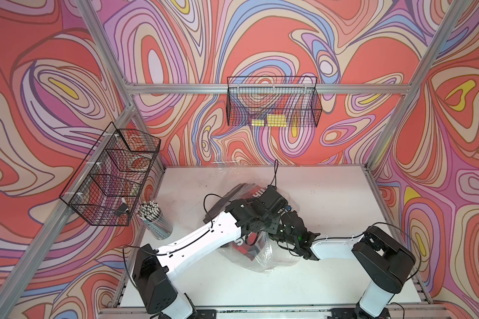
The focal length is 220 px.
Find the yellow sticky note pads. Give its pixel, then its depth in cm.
(272, 121), 84.7 cm
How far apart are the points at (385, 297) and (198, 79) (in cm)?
99.3
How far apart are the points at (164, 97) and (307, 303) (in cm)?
102.5
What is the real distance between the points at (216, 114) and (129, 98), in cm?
36.7
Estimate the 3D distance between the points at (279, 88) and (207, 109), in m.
0.342
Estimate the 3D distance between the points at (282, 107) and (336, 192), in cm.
50.5
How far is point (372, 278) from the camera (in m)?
0.500
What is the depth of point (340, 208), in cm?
105.6
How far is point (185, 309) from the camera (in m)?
0.607
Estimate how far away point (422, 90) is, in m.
0.878
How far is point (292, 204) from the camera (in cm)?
93.4
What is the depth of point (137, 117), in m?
0.985
